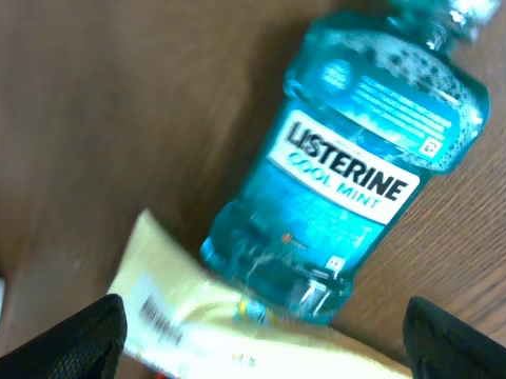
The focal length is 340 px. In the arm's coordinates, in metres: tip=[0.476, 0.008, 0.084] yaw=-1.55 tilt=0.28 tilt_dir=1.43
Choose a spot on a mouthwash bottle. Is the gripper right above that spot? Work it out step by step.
Mouthwash bottle: pixel (382, 119)
Going straight down, the gripper lands at: (301, 218)
Error right in the picture ≈ 0.028 m
Error up in the picture ≈ 0.045 m
Picture right, in the arm's axes = (cos(yaw), sin(yaw)) = (cos(-1.55), sin(-1.55)) = (0.021, -1.000)
Picture up, in the arm's axes = (-sin(yaw), cos(yaw)) = (1.000, 0.021)
Move = error right × picture right + error up × picture up = 0.028 × (0.021, -1.000) + 0.045 × (1.000, 0.021) = (0.046, -0.027) m
Goal = tip + move = (0.476, 0.008) + (0.046, -0.027) = (0.522, -0.019) m
Length of the move = √(0.046² + (-0.027)²) = 0.053 m
Lined up (within 0.02 m)? 0.053 ≥ 0.02, so no
